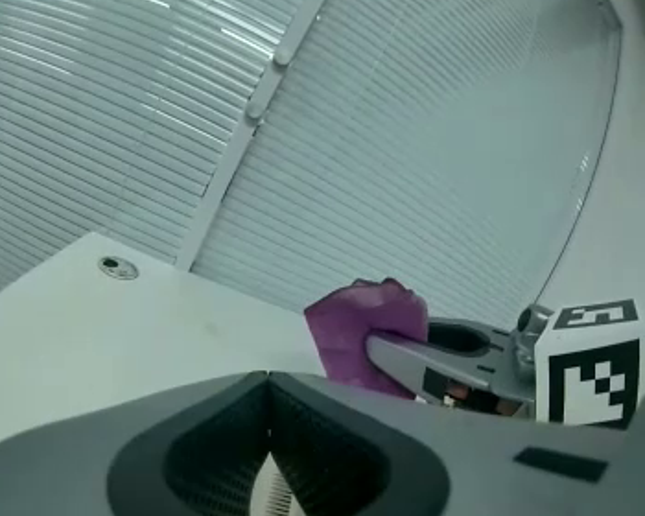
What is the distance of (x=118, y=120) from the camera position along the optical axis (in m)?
0.378

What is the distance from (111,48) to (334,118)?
1.462 feet

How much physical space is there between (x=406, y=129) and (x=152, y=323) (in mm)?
599

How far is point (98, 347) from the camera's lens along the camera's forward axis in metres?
0.237

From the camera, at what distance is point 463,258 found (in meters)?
0.737

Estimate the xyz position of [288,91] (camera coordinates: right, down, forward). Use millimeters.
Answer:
(-56, -314, 467)

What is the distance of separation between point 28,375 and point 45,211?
0.418m

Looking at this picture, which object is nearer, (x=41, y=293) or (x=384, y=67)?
(x=41, y=293)

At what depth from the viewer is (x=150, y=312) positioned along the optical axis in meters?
0.343

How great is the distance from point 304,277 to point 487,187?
525 mm

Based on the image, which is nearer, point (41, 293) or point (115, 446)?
point (115, 446)

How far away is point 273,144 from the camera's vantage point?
49.6 centimetres

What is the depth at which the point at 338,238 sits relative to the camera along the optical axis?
608 millimetres

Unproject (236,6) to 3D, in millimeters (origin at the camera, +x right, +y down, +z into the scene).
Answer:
(-137, -452, 369)

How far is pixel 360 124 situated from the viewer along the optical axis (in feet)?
1.745

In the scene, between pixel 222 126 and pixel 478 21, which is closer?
pixel 222 126

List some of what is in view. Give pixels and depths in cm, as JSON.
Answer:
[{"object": "cloth", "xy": [365, 325], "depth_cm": 23.2}]

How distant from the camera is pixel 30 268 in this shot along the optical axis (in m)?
0.402
